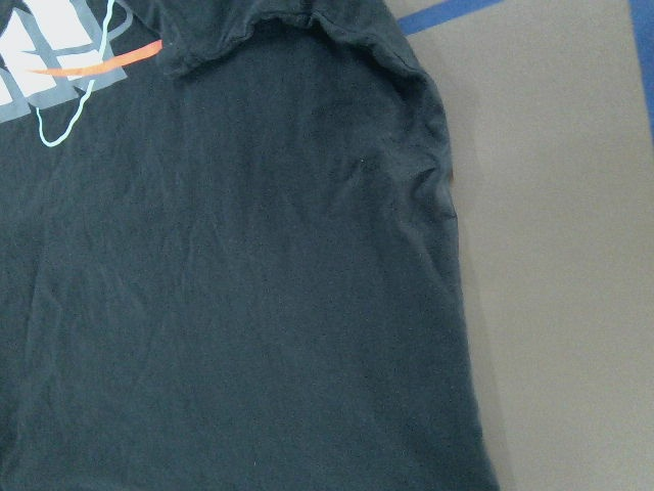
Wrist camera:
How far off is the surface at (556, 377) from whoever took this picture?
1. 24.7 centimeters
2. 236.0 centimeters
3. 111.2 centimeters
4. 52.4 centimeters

1.

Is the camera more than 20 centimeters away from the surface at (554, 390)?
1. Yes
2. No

1.

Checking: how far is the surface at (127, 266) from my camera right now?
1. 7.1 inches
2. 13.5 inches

2.

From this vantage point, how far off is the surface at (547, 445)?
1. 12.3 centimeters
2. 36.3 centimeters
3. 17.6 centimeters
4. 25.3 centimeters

4.

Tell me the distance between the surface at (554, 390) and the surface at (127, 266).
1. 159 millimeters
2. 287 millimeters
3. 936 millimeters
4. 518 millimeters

2.

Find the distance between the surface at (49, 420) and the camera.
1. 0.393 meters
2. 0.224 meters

1.

